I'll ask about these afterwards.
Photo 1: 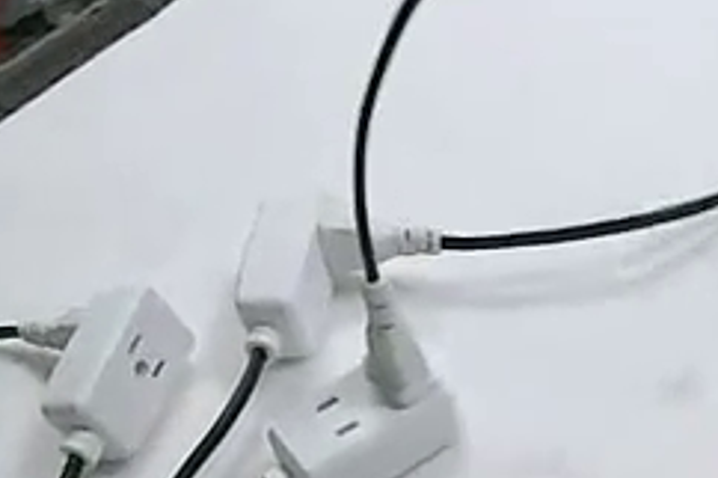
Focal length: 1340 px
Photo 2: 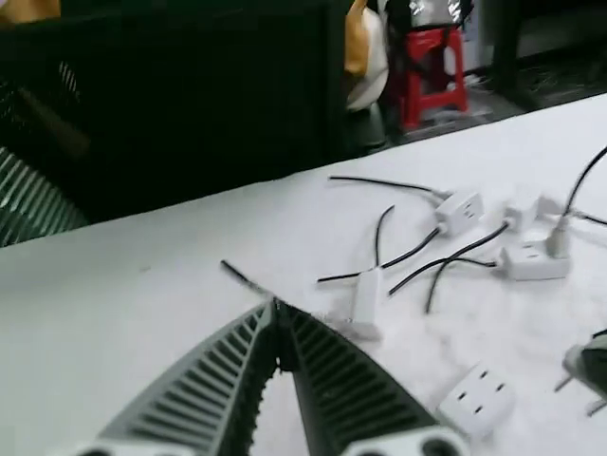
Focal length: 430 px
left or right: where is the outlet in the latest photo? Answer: right
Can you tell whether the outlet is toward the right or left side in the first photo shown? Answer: left
